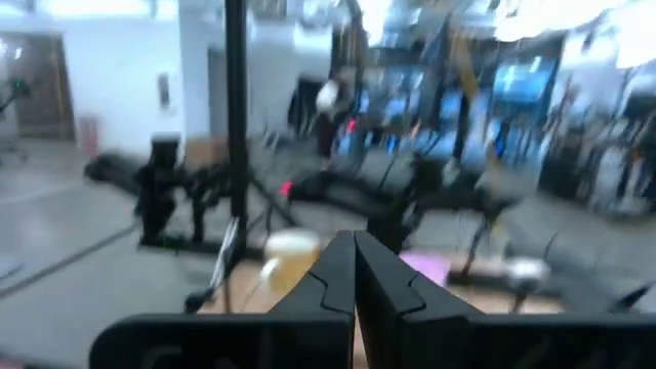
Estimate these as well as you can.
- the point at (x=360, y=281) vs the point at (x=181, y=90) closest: The point at (x=360, y=281)
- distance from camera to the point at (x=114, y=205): 3.32 m
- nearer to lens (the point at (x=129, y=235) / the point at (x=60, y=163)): The point at (x=129, y=235)
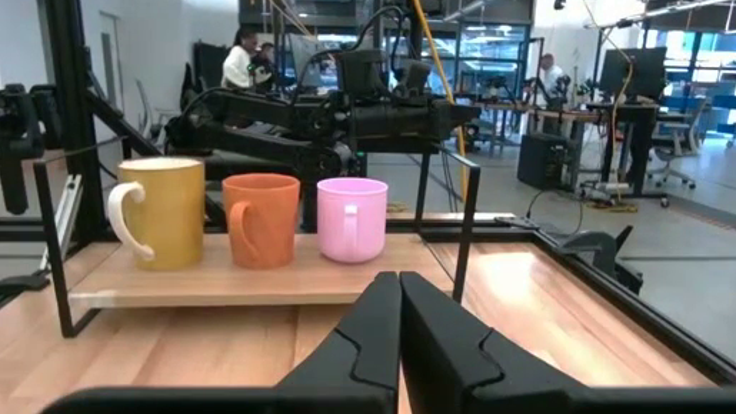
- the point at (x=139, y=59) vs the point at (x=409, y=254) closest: The point at (x=409, y=254)
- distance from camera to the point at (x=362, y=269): 0.55 m
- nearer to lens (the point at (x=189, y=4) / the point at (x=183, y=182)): The point at (x=183, y=182)
